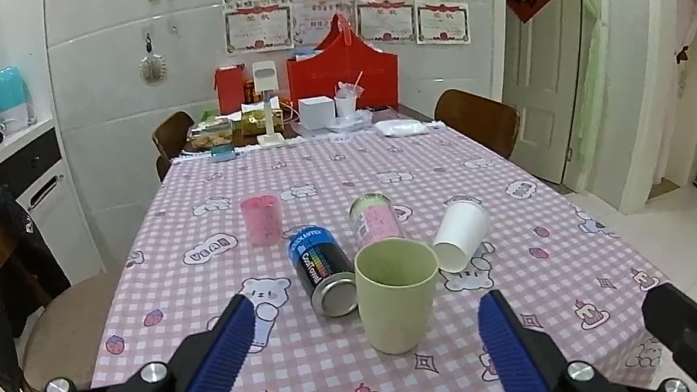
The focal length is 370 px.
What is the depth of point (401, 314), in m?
0.328
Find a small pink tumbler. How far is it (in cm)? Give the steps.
Pixel: (261, 219)
Opposite edges: (245, 224), (281, 217)
Size in pixels = √((281 − 245)² + (224 − 217)²) = 37 px
Physical size ≈ 5.7 cm
Depth = focal length × physical size / size in pixels = 370 × 5.7 / 37 = 57.0 cm
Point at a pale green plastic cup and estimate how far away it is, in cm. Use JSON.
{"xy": [395, 294], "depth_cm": 31.2}
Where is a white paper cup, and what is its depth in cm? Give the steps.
Pixel: (459, 233)
Opposite edges: (439, 228), (480, 243)
Size in pixels = √((480 − 439)² + (243 − 228)²) = 44 px
Physical size ≈ 6.1 cm
Depth = focal length × physical size / size in pixels = 370 × 6.1 / 44 = 51.3 cm
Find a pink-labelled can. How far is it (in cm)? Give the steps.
Pixel: (374, 217)
Opposite edges: (351, 225), (395, 212)
Size in pixels = √((395 − 351)² + (225 − 212)²) = 46 px
Physical size ≈ 6.4 cm
Depth = focal length × physical size / size in pixels = 370 × 6.4 / 46 = 51.5 cm
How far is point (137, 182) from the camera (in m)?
1.398
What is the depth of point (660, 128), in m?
1.794
